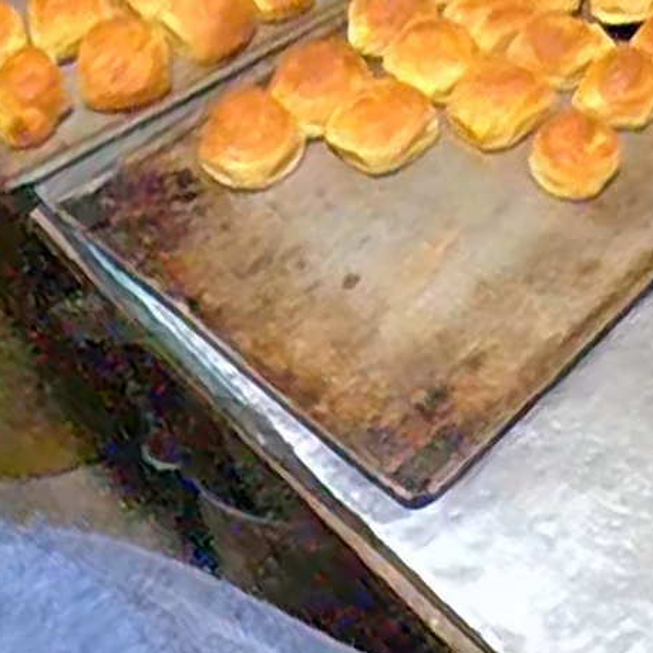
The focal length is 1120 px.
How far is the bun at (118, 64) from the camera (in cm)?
80.2
